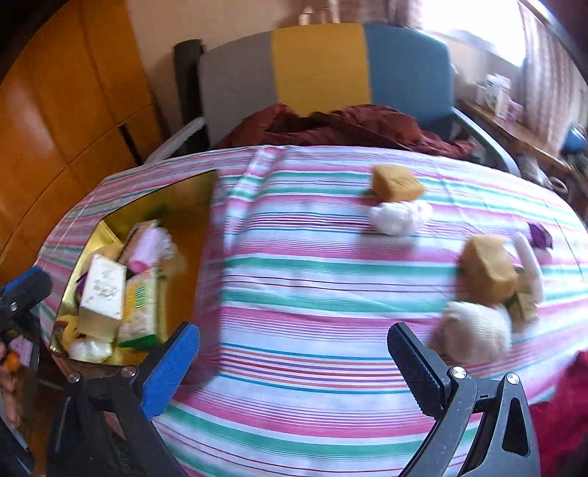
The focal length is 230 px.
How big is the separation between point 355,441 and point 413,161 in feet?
1.428

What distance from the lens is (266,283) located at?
0.233m

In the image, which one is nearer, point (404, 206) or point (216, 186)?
point (404, 206)

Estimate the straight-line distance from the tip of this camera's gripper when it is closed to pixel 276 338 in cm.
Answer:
7.7

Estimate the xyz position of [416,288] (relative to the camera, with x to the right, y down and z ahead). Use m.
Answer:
(0.128, 0.032, 0.209)

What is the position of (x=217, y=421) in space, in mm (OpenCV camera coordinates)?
(-65, 141, 149)

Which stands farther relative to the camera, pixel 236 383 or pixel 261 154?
pixel 261 154

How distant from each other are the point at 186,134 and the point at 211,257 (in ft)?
2.854

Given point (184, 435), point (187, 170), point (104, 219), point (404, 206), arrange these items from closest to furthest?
point (184, 435), point (404, 206), point (104, 219), point (187, 170)

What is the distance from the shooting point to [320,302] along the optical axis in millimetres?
214

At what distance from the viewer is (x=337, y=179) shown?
1.102ft

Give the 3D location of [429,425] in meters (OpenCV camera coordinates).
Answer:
(0.113, 0.140, 0.123)

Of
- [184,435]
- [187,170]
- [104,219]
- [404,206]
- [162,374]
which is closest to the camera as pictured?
[162,374]

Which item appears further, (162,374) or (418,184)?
(418,184)

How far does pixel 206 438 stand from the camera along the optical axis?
0.138m

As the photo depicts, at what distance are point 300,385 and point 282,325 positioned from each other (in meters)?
0.058

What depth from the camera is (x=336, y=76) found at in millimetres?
659

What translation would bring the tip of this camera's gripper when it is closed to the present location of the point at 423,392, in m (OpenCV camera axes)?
(0.050, 0.016, -0.063)

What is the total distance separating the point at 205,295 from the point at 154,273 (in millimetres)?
115

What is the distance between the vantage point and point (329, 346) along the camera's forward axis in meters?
0.184

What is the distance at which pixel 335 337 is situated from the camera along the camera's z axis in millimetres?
189

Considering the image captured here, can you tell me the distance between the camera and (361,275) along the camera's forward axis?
227mm

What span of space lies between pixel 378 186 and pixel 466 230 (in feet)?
0.475

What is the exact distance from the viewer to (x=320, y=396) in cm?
15.7

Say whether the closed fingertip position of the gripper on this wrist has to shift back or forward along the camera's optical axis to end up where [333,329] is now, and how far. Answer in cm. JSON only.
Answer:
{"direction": "forward", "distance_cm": 6.5}

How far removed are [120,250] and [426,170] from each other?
1.819 ft

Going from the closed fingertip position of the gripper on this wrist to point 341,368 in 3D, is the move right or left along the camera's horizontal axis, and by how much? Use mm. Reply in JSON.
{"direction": "right", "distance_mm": 40}
